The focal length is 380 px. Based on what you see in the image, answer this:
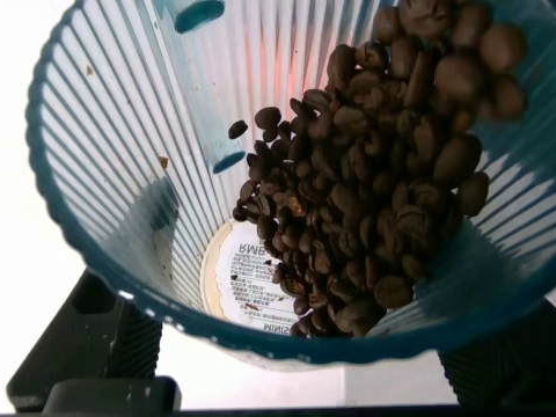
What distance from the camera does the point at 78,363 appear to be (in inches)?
2.73

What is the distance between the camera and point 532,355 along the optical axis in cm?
7.5

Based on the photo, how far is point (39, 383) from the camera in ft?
0.22

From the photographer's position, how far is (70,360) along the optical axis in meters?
0.07

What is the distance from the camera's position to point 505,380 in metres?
0.08

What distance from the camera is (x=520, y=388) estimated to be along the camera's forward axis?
73 mm

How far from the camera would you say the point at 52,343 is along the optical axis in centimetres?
7.2
